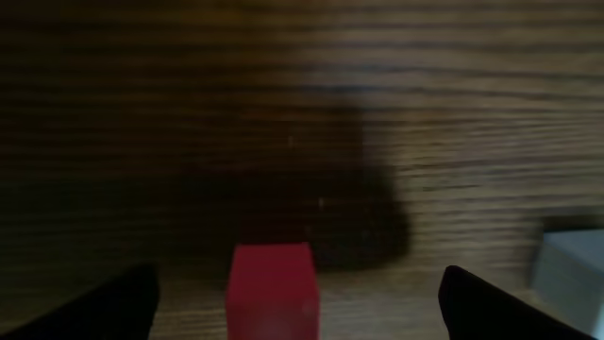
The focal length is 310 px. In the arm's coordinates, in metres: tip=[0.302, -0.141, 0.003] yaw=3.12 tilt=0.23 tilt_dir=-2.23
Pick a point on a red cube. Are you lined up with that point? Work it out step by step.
Red cube: pixel (274, 291)
Where the gripper would land: (296, 284)
Error right in the image ≈ -0.007 m
Error up in the image ≈ 0.005 m, after correcting for the viewing angle (in raw pixels, the point is below the landing spot)
Image right, in the arm's axes = (cos(yaw), sin(yaw)) = (cos(3.12), sin(3.12)) = (-1.000, 0.022)
Image up, in the arm's axes = (-sin(yaw), cos(yaw)) = (-0.022, -1.000)
Move = error right * image right + error up * image up = -0.007 * (-1.000, 0.022) + 0.005 * (-0.022, -1.000) = (0.007, -0.005) m
Target = tip + move = (0.302, -0.141) + (0.007, -0.005) = (0.309, -0.146) m
Length of the move = sqrt(0.007^2 + (-0.005)^2) = 0.009 m
Lined up (within 0.02 m)? 0.009 < 0.02, so yes
